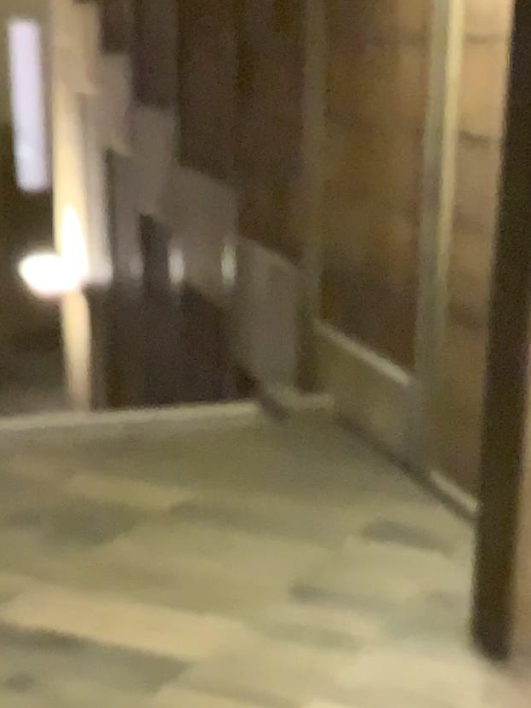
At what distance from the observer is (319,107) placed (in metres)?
4.90

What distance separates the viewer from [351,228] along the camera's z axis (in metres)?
4.77

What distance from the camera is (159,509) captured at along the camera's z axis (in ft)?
13.6

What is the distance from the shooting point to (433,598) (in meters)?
3.48

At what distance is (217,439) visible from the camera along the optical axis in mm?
4872

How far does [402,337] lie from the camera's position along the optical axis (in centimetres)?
453

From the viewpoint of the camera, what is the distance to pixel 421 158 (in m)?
4.36

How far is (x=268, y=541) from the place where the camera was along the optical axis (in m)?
3.88
